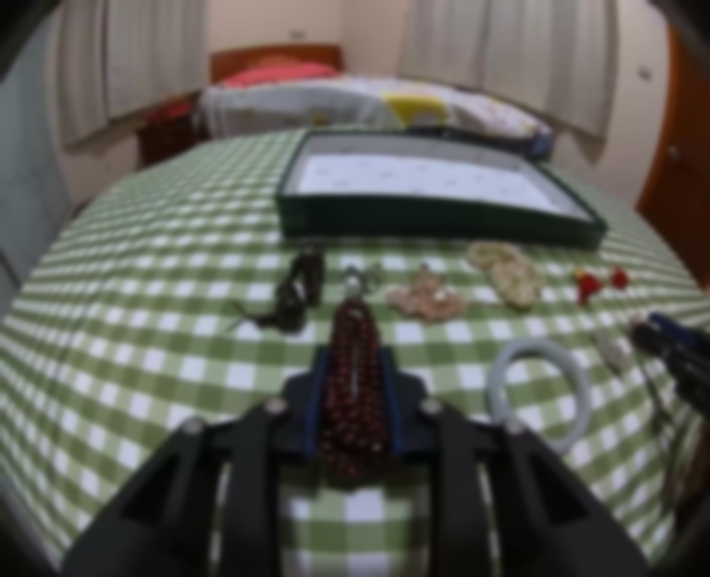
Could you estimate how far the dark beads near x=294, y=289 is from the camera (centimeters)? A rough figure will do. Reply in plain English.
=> Maybe 15 centimeters.
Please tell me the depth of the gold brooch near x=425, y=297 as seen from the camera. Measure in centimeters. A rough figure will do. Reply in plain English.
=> The gold brooch near x=425, y=297 sits about 16 centimeters away.
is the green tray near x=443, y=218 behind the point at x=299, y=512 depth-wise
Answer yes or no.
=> Yes.
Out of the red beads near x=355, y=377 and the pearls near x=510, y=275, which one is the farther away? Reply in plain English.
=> I'd go with the pearls.
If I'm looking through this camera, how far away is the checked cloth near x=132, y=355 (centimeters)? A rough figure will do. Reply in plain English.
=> Close to 12 centimeters.
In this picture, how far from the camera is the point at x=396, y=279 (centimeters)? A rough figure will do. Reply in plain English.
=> Roughly 17 centimeters from the viewpoint.
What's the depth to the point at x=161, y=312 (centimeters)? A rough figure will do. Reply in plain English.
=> Somewhere near 15 centimeters.
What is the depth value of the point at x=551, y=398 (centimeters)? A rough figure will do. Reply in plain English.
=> The point at x=551, y=398 sits about 11 centimeters away.
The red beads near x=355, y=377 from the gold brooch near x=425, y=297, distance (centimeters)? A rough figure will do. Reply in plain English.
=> They're about 8 centimeters apart.
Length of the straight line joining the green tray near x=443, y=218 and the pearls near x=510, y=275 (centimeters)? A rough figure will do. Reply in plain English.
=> It's about 7 centimeters.
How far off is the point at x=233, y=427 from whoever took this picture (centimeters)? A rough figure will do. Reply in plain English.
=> 7 centimeters.
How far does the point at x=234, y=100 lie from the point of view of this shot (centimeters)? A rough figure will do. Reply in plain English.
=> It's roughly 111 centimeters from the lens.
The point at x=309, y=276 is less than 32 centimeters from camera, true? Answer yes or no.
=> Yes.
